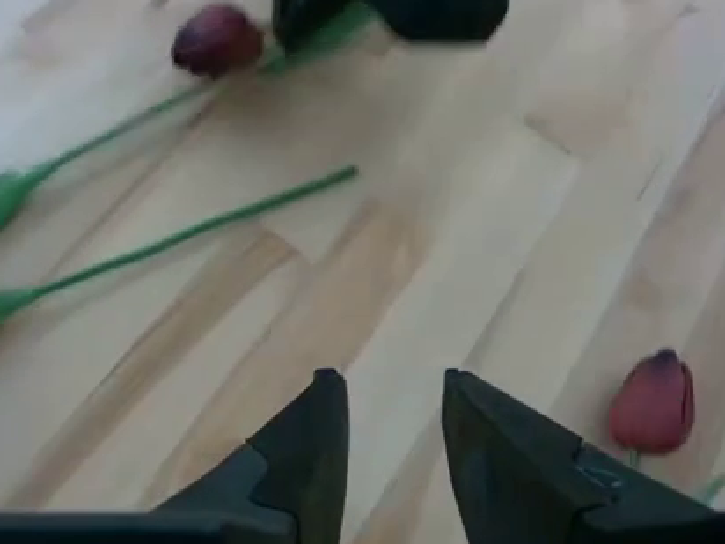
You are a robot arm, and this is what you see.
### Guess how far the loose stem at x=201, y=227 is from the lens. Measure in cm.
28.4 centimeters

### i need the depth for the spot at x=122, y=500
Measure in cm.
23.3 centimeters

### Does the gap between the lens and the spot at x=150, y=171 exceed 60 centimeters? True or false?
false

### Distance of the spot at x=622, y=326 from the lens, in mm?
292 millimeters

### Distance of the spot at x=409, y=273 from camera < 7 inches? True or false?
false

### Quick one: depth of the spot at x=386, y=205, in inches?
11.9 inches

